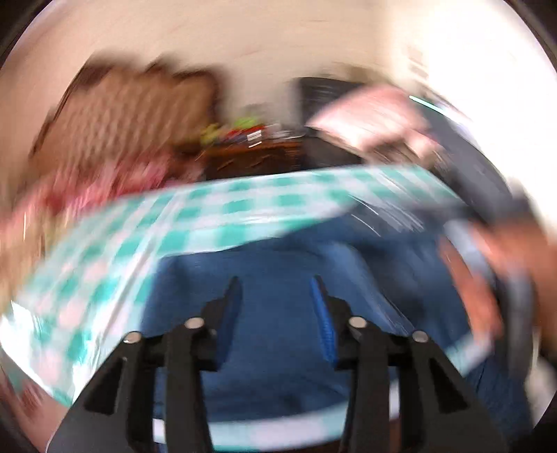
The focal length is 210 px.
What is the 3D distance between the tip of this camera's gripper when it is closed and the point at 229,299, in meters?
0.043

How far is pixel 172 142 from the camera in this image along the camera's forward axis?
1302 millimetres

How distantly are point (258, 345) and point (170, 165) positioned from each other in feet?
3.783

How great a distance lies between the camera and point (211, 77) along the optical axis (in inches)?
44.09

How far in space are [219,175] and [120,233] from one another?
0.778 meters

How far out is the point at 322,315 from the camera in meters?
0.088

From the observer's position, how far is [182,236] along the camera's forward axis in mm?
389

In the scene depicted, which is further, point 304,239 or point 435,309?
point 304,239

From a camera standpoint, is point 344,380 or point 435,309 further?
point 435,309

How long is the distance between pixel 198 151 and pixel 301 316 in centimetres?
117.1

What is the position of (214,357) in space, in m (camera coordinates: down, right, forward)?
(0.042, -0.021, 0.061)

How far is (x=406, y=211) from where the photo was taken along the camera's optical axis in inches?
13.80

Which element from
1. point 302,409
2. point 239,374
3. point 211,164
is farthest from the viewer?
point 211,164

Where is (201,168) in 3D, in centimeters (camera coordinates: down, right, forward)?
(-33.8, -41.9, 109.9)

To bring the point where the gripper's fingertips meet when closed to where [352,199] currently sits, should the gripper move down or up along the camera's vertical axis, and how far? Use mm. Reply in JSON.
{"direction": "up", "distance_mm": 102}

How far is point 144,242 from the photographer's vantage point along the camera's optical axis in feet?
1.249

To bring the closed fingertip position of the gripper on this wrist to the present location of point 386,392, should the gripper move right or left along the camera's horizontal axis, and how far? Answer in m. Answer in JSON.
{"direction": "right", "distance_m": 0.031}

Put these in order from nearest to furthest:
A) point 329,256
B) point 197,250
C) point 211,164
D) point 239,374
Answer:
point 239,374
point 329,256
point 197,250
point 211,164

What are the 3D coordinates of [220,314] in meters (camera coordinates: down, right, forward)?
(0.035, -0.024, 0.082)

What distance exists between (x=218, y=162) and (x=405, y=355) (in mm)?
1178

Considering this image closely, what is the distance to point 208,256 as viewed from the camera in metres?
0.303

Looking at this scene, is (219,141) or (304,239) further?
(219,141)

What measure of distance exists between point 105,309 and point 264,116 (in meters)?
1.509

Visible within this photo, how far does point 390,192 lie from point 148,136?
154.3 cm

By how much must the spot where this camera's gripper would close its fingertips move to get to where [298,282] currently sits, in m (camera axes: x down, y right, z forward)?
(0.031, 0.026, 0.137)

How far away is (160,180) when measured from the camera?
1002 mm

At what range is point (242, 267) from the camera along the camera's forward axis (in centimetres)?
29.2
